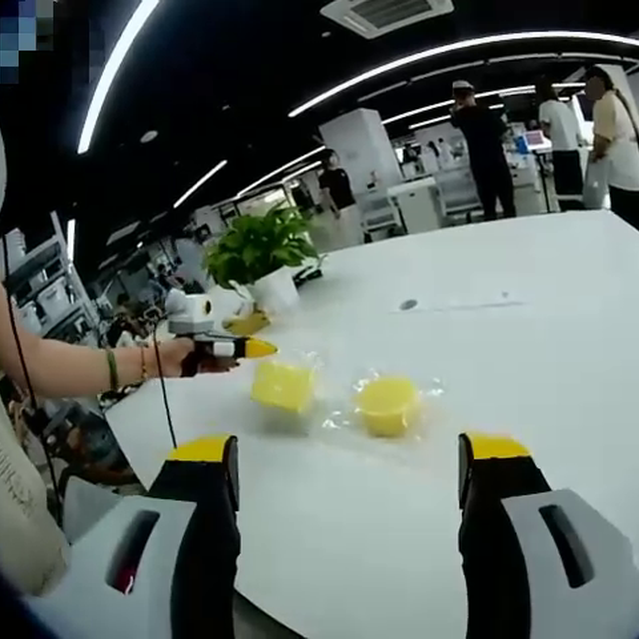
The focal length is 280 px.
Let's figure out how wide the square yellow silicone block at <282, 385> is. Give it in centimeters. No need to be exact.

I'd say 7cm.

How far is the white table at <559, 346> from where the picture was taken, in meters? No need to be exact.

It's about 0.32m away.

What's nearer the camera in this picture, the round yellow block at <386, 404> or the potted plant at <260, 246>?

the round yellow block

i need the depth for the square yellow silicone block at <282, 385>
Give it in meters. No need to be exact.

Maybe 0.41m.

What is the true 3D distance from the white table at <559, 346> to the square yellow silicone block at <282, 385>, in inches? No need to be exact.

Somewhere around 17in.

